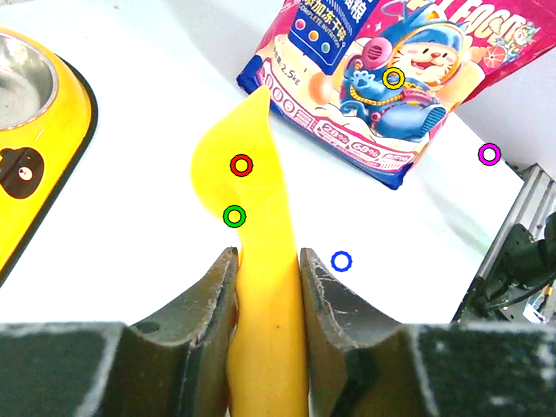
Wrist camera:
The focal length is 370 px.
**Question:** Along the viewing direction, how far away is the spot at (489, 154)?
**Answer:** Looks like 75.3 centimetres.

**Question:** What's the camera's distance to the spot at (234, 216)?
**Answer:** 15.8 centimetres.

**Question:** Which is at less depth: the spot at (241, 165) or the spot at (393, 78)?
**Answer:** That would be the spot at (241, 165).

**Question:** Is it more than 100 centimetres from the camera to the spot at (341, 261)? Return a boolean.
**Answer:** False

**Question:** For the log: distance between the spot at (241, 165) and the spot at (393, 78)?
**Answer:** Roughly 32.0 centimetres in a straight line.

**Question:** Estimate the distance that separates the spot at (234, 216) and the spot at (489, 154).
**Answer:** I get 75.4 centimetres.

